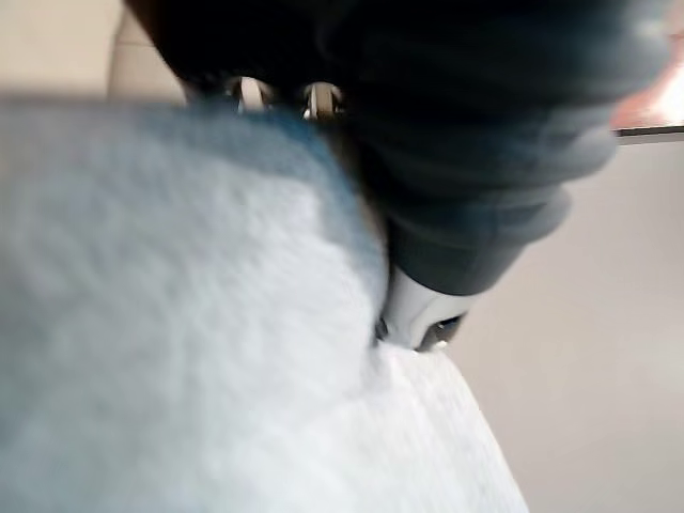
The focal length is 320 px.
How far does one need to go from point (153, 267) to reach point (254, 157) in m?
0.040

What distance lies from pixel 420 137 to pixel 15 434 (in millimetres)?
100

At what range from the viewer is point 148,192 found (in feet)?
0.270

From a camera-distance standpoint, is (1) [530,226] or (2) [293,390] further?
(2) [293,390]

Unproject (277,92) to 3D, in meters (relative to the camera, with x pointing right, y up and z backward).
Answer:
(-0.020, 0.047, -0.088)

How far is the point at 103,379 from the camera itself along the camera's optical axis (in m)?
0.075

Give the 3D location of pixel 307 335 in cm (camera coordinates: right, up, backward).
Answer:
(-1.4, -2.2, -10.1)

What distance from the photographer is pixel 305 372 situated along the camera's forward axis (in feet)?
0.333

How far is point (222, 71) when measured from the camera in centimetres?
8.0

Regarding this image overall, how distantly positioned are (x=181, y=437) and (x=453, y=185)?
87 millimetres

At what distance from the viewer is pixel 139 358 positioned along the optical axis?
0.258ft

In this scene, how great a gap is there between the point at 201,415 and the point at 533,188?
9.4cm

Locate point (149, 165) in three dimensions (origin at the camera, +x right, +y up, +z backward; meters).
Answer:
(-0.051, 0.025, -0.082)

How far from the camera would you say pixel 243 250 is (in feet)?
0.303

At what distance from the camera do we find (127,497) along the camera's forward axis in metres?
0.072

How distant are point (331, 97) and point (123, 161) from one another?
5.5 cm

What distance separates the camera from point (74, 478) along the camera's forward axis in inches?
2.64

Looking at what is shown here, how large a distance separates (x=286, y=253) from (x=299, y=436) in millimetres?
57

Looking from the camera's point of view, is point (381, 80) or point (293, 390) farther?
point (293, 390)

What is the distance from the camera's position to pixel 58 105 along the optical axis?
7.8cm
